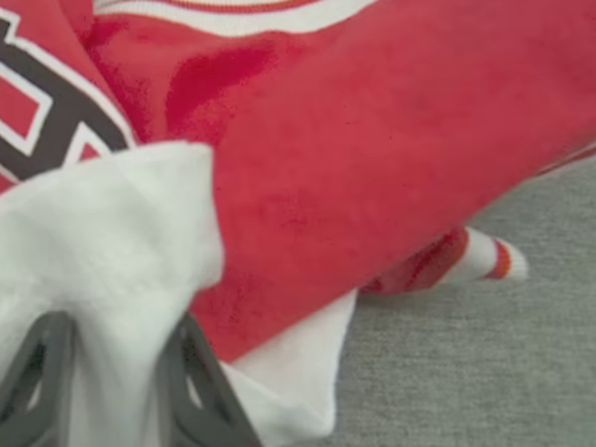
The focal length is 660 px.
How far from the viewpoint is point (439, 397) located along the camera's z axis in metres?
0.168

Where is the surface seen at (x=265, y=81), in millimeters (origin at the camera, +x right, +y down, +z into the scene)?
(-7, -28, 138)

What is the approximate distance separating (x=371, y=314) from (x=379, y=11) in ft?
0.236

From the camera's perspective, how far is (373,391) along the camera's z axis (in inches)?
6.46

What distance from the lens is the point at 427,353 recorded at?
17.3cm

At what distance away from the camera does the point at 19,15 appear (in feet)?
0.399

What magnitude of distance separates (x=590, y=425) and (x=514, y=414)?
1.7 centimetres

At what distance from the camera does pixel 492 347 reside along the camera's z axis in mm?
178

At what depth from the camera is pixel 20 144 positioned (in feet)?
0.362

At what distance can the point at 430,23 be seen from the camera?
0.135 m

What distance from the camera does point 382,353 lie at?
0.170m

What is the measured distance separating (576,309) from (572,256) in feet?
0.051

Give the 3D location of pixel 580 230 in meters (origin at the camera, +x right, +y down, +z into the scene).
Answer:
(0.072, 0.003, 0.203)

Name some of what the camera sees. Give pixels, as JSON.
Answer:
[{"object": "white cloth", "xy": [89, 240]}]

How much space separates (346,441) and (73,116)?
9.6cm
